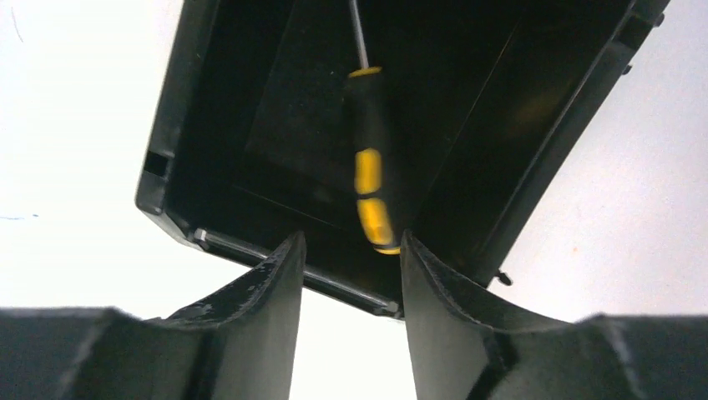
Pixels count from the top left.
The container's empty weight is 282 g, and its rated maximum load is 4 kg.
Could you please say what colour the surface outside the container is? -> White or very pale
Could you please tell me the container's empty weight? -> 282 g
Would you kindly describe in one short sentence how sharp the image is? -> The image is somewhat soft and slightly blurry.
So how far away from us is the bin near <179, 108> in this picture? -> Roughly 12.0 centimetres.
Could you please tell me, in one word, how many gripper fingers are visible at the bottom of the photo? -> Two
What's the range from the camera to the screwdriver near <370, 158>? -> Close to 16.6 centimetres.
What's the distance from my viewpoint to the spot at <297, 159>? -> About 18.6 centimetres.
